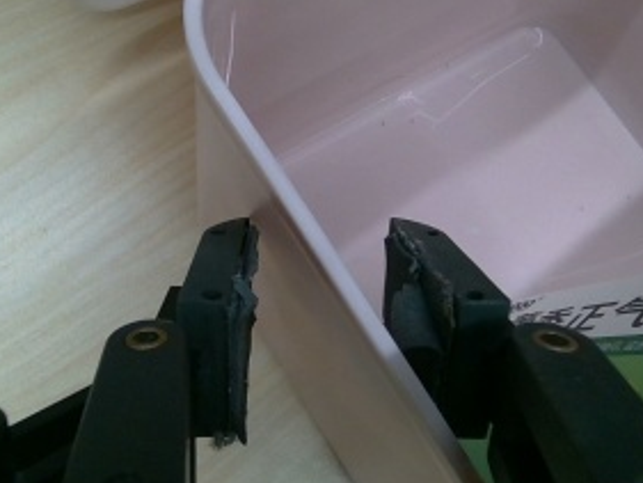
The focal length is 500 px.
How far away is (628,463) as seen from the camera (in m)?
0.053

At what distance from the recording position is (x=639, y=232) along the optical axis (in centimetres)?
24.9

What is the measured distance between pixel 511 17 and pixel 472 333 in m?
0.224

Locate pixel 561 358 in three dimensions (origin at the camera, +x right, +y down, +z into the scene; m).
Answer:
(0.032, 0.016, 0.070)

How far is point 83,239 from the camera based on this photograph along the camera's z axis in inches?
7.27

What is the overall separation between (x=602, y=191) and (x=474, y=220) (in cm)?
7.1

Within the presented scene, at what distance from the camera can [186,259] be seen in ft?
0.632

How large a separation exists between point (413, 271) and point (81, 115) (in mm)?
164

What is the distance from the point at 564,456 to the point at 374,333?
2.8 cm

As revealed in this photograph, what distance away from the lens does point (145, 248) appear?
7.48 inches

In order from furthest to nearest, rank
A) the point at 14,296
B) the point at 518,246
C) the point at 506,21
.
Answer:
the point at 506,21 → the point at 518,246 → the point at 14,296

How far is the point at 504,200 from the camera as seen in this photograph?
0.767 ft

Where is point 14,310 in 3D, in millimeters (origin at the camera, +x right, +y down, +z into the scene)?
(-113, 26, 173)

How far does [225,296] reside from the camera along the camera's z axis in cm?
7.5

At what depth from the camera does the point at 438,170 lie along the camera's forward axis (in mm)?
228

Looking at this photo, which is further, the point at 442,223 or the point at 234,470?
the point at 442,223

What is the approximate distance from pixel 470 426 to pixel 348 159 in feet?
0.499

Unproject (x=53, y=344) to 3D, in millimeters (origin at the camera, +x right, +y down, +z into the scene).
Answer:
(-99, 38, 174)

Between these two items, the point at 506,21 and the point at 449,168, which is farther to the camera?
the point at 506,21

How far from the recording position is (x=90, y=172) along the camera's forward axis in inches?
7.51

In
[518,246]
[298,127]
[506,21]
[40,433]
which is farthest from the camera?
[506,21]

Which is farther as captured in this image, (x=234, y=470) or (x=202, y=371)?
(x=234, y=470)

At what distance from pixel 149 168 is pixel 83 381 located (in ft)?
0.283
